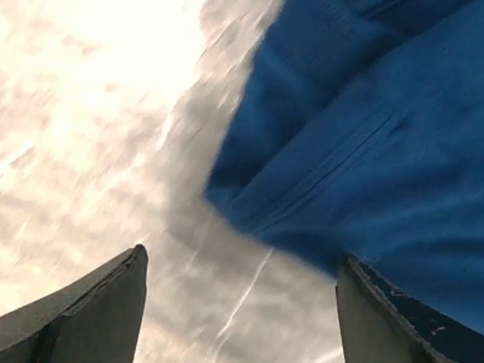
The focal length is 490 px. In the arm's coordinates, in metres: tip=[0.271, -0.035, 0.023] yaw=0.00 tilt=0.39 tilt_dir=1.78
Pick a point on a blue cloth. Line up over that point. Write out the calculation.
Blue cloth: pixel (445, 122)
Where the gripper would land: (246, 237)
Error right in the picture: about 0.057 m
Error up in the picture: about 0.042 m
Picture right, in the arm's axes = (cos(yaw), sin(yaw)) = (cos(0.00), sin(0.00)) = (1.000, 0.000)
Picture up, in the arm's axes = (-sin(yaw), cos(yaw)) = (0.000, 1.000)
Move = error right * picture right + error up * picture up = 0.057 * (1.000, 0.000) + 0.042 * (0.000, 1.000) = (0.057, 0.042) m
Goal = tip + move = (0.271, -0.035) + (0.057, 0.042) = (0.328, 0.007) m
Length of the move = sqrt(0.057^2 + 0.042^2) = 0.071 m
Already lined up (within 0.02 m)? 0.071 >= 0.02, so no
